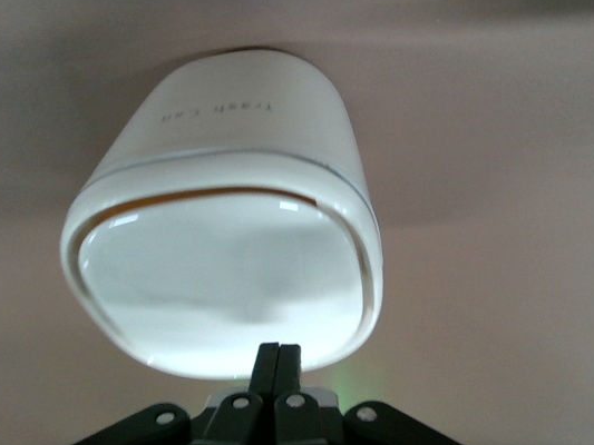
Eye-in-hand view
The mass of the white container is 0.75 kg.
Any idea how far the surface at 284,431 is from the lid near 222,286? Measure in mm. No need to be exact.
About 85 mm.
I need to know if the lid near 222,286 is closer than 250 mm to the camera.
Yes.
Which one is closer up, the surface at 352,137 or the surface at 309,441?
The surface at 309,441.
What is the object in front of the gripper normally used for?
It is normally used for holding rubbish until it is thrown away.
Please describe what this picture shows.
A white bin labelled "Trash Can" stands upside down from the camera's viewpoint on a plain, dull beige-grey surface, with the closed black jaws of a gripper at the bottom edge of the picture.
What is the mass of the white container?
0.75 kg
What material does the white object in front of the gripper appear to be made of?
Smooth, glossy plastic
